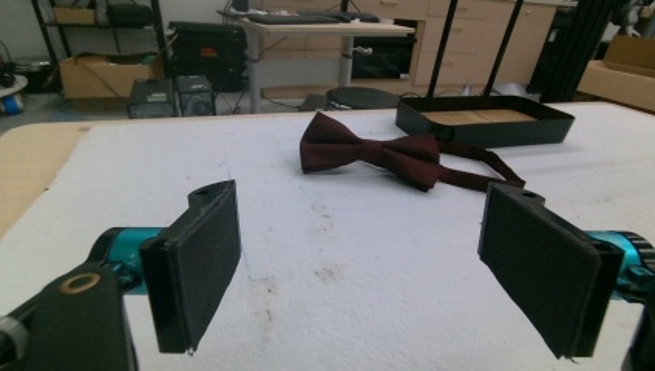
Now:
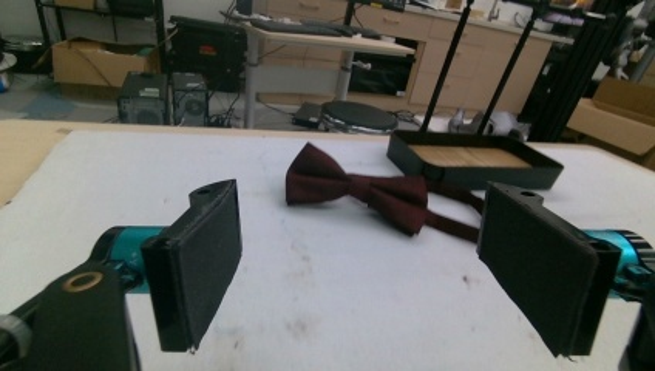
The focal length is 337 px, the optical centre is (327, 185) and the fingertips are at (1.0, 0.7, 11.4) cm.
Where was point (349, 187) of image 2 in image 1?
[361, 150]
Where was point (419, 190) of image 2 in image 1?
[430, 148]
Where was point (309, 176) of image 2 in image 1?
[322, 144]
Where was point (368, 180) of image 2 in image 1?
[379, 142]
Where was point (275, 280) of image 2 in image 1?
[300, 236]
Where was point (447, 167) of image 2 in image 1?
[456, 126]
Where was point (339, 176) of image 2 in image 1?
[351, 141]
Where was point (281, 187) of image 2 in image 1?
[296, 157]
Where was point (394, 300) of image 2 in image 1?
[414, 246]
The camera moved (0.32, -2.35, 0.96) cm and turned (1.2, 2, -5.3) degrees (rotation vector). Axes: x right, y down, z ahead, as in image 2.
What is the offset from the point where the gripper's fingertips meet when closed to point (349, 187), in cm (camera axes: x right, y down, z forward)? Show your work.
Same point in image 1: (361, 150)
Lens distortion: small
Corrected for the turn = (361, 150) rotated by (-1.2, -2, 5.3) degrees = (352, 160)
Disparity in y = 160 - 187 = -27 px
Pixels from centre = 160 - 185 = -25 px
Depth = (focal length × move down - pixels from centre × move ahead) / disparity = (337 × (-2.35) - (-25) × 0.96) / (-27) = (-791.95 - (-24)) / (-27) = -767.95 / (-27) = 28.4 cm
Right of the camera = (x - centre x) × depth / focal length = (349 - 327) × 28.4 / 337 = 1.9 cm
Down from the camera = (y - centre y) × depth / focal length = (187 - 185) × 28.4 / 337 = 0.2 cm
From the fingertips = (right, down, depth) - fingertips = (1.9, 0.2, 28.4) - (1.0, 0.7, 11.4) = (0.9, -0.5, 17.0) cm
Would closing now pinch that exact spot? no
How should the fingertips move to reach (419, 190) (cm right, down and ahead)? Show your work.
Same point in image 1: (430, 148)
Lens distortion: small
Corrected for the turn = (430, 148) rotated by (-1.2, -2, 5.3) degrees = (420, 164)
Disparity in y = 164 - 190 = -26 px
Pixels from centre = 164 - 185 = -21 px
Depth = (focal length × move down - pixels from centre × move ahead) / disparity = (337 × (-2.35) - (-21) × 0.96) / (-26) = (-791.95 - (-20.16)) / (-26) = -771.79 / (-26) = 29.7 cm
Right of the camera = (x - centre x) × depth / focal length = (419 - 327) × 29.7 / 337 = 8.1 cm
Down from the camera = (y - centre y) × depth / focal length = (190 - 185) × 29.7 / 337 = 0.4 cm
From the fingertips = (right, down, depth) - fingertips = (8.1, 0.4, 29.7) - (1.0, 0.7, 11.4) = (7.1, -0.3, 18.3) cm
Would closing now pinch that exact spot? no
